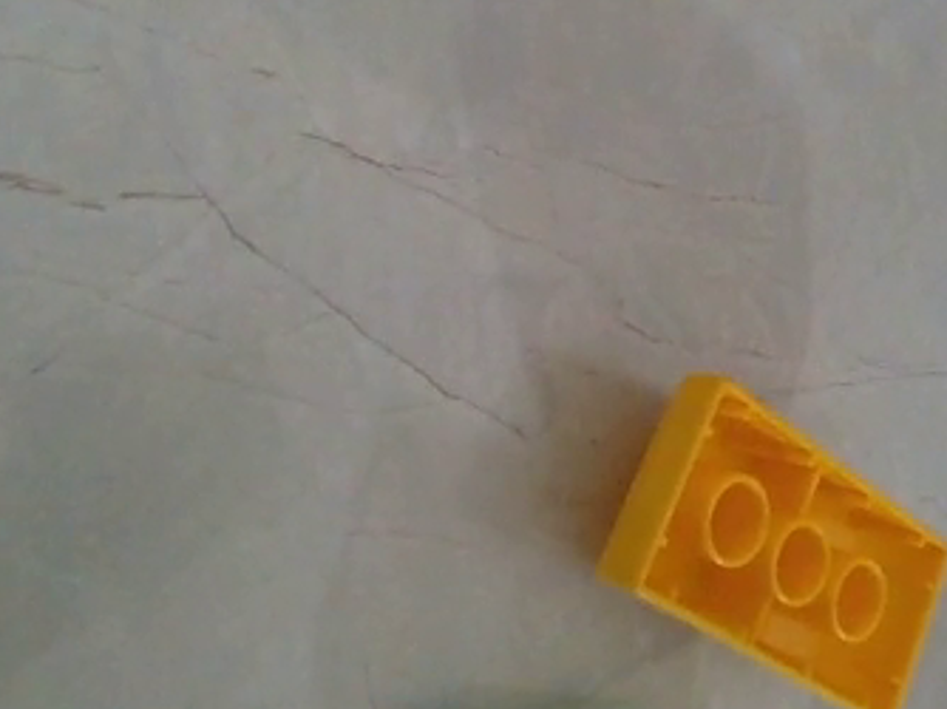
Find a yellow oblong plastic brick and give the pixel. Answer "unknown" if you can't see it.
(781,548)
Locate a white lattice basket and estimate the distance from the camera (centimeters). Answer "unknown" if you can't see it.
unknown
